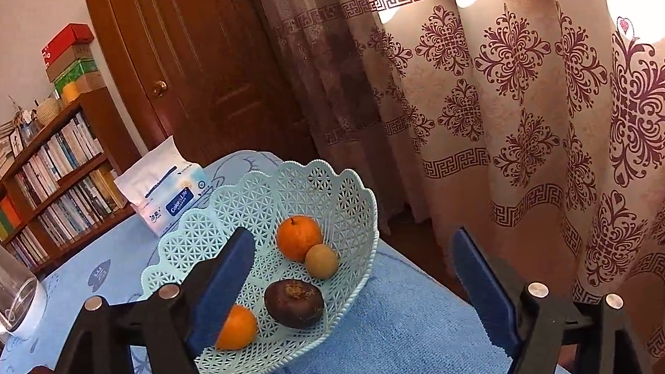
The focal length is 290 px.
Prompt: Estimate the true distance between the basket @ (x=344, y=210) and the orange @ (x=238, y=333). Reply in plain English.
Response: About 5.2 inches.

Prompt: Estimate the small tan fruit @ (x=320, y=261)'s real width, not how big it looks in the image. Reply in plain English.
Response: Roughly 1.0 inches.

